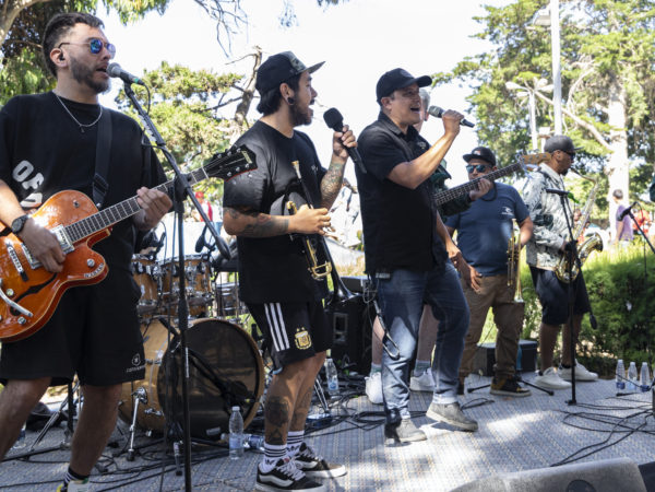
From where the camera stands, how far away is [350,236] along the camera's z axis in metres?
16.5

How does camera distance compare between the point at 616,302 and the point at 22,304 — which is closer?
the point at 22,304

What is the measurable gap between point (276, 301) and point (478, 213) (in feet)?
10.9

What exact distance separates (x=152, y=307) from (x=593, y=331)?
15.2ft

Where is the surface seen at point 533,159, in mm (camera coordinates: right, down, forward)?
(1802, -760, 5884)

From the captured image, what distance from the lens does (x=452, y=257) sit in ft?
15.1

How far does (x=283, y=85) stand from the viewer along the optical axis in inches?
137

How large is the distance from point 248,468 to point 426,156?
7.02ft

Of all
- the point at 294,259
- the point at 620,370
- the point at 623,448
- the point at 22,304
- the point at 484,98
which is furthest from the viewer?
the point at 484,98

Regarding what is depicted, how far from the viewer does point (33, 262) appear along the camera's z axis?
2.71 meters

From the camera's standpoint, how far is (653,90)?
27742mm

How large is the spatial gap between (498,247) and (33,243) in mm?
4366

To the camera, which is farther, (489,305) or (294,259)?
(489,305)

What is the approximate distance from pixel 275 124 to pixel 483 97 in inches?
1154

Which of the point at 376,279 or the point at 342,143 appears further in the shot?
the point at 376,279

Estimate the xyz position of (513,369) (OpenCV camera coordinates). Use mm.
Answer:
(1650, 1089, 5961)

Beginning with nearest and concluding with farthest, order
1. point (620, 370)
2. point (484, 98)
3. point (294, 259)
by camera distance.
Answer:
1. point (294, 259)
2. point (620, 370)
3. point (484, 98)

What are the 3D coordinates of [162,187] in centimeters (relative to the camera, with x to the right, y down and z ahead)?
(-72, -25, 295)

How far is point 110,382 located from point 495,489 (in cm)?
165

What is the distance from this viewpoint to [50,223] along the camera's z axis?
274 cm

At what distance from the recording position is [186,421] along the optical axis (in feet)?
8.49

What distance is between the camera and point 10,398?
2614 millimetres

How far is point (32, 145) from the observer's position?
281cm
